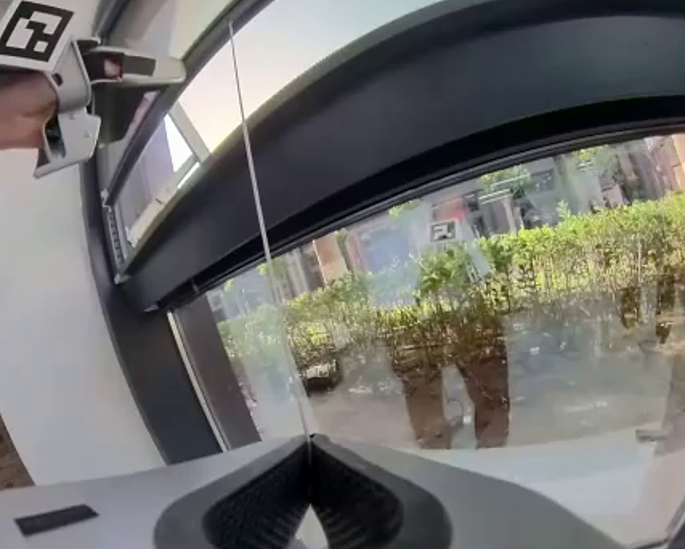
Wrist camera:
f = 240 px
### From where the camera sits, does the bar near (477, 111) lie nearer than the spot at pixel (151, 280)?
yes

### I need to know which of the spot at pixel (417, 114) and the spot at pixel (174, 297) is farther from the camera.
The spot at pixel (174, 297), it's more distant.

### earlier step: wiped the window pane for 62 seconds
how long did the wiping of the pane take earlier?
62 seconds

### Depth estimate for the spot at pixel (315, 215), please.
I'd estimate 8.3 in.

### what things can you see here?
window, dark frame, bushes, gripper, black-and-white square marker, white wall, thin line

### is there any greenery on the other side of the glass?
yes, there are leafy green bushes out there.

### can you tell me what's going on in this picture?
a gripper is held up near a dark-framed window, with green bushes outside and a faint reflection of a person in the glass.

